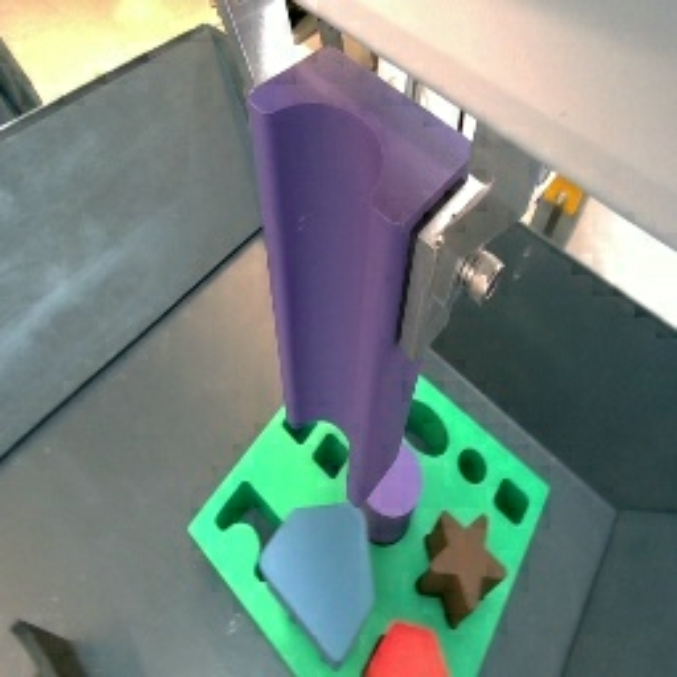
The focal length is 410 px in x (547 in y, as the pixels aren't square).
[request] How far from the camera would you say the spot at (244, 543) is?
[reply] 34.4cm.
[request] I'd like to know the distance between the spot at (101, 649) and the spot at (289, 255).
[reply] 34.5cm.
[request] Distance between the spot at (244, 543) and the spot at (207, 247) please
[reply] 30.7cm.
